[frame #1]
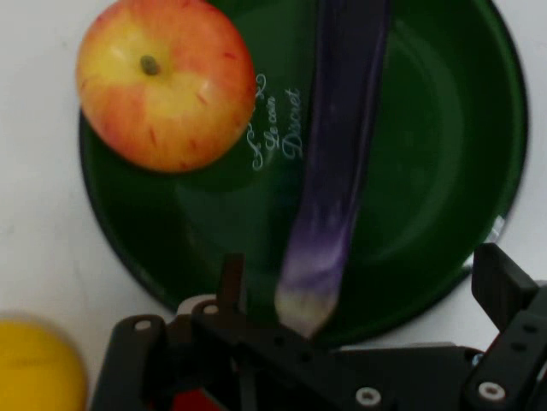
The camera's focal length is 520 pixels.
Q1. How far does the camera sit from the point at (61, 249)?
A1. 0.277 m

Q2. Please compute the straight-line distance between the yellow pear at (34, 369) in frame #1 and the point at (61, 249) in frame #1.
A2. 0.065 m

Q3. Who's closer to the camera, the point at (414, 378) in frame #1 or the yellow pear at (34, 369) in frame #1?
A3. The point at (414, 378) in frame #1

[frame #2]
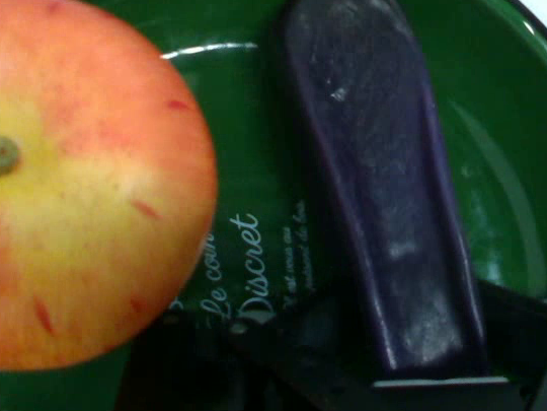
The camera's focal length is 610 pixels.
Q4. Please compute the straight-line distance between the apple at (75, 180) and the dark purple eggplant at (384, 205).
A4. 0.077 m

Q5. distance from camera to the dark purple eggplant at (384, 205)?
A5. 0.159 m

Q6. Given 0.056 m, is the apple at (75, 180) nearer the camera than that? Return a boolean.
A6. False

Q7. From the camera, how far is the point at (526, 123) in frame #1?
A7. 0.227 m

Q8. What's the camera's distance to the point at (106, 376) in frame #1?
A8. 0.109 m

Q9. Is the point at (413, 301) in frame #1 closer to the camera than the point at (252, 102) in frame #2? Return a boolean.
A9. False

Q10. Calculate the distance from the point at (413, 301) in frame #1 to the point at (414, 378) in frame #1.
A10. 0.122 m

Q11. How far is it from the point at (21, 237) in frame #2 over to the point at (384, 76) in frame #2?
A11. 0.097 m

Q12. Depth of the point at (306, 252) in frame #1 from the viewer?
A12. 0.217 m

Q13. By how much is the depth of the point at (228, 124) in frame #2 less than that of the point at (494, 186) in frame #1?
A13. 0.051 m

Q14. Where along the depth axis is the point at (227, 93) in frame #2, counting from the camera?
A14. 0.175 m

